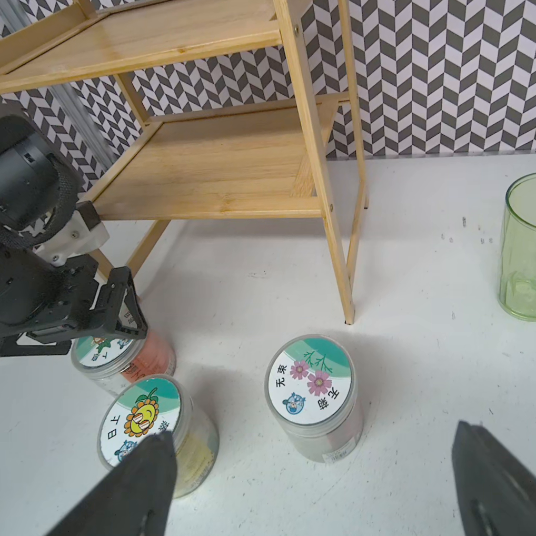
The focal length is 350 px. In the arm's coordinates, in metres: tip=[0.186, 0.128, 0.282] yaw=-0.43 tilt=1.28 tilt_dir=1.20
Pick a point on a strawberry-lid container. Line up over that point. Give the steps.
Strawberry-lid container: pixel (116, 357)
Spot straight below the gripper: below the picture
Gap right in the picture ≈ -0.232 m
Gap up in the picture ≈ 0.156 m
Picture right, in the arm's axes = (cos(yaw), sin(yaw)) = (cos(-0.43), sin(-0.43)) = (0.909, -0.417)
Picture up, in the arm's axes = (-sin(yaw), cos(yaw)) = (0.417, 0.909)
Move = gap right · picture right + gap up · picture up = -0.232 · (0.909, -0.417) + 0.156 · (0.417, 0.909) = (-0.146, 0.239) m
Target = tip + move = (0.186, 0.128) + (-0.146, 0.239) = (0.040, 0.367) m
Distance to move = √((-0.146)² + 0.239²) = 0.280 m
Lined up already (within 0.02 m)? 0.280 ≥ 0.02, so no
